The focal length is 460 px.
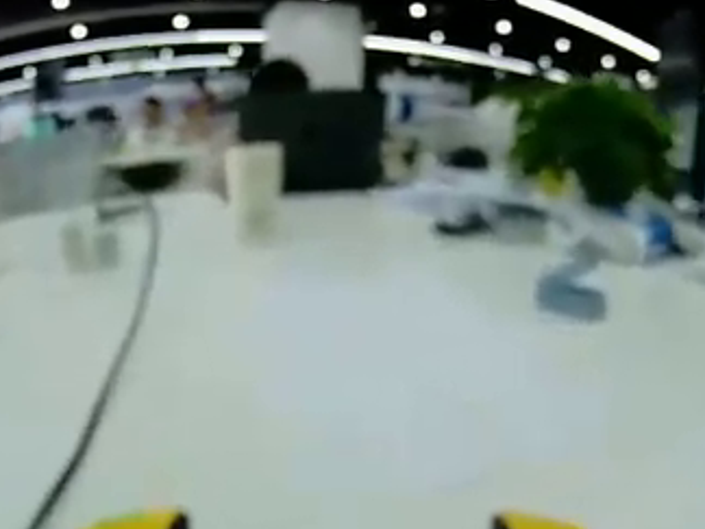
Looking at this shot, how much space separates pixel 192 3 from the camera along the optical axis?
15.850 feet

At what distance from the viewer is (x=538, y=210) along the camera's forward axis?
821 mm

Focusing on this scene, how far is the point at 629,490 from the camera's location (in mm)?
186

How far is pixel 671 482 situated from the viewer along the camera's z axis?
187mm

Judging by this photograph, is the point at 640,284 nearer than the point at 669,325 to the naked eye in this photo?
No

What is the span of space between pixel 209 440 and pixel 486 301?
0.961 ft

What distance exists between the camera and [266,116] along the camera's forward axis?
2.888ft

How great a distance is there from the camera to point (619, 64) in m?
5.180

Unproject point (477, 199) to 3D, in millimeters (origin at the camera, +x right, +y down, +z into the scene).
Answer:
(199, -106, 716)

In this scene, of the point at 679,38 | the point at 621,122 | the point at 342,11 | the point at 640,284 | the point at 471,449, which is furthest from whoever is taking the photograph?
the point at 342,11

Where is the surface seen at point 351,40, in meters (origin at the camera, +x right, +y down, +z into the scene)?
(-0.009, -2.823, 5.340)

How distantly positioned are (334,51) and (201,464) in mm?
5828

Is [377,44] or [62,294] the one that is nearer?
[62,294]

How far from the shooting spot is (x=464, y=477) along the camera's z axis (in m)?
0.208

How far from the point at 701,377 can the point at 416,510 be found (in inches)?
10.65

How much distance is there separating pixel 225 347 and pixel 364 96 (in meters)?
0.728

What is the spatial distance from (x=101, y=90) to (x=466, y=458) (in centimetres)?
620.6

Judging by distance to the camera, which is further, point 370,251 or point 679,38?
point 679,38

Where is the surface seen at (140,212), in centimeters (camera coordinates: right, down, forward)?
(-43.0, -11.2, 86.9)

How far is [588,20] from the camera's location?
4.508 meters

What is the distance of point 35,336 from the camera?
0.342 metres

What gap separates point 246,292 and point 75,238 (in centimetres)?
23.9

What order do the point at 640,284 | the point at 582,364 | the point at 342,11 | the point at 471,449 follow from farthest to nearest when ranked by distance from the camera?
the point at 342,11
the point at 640,284
the point at 582,364
the point at 471,449
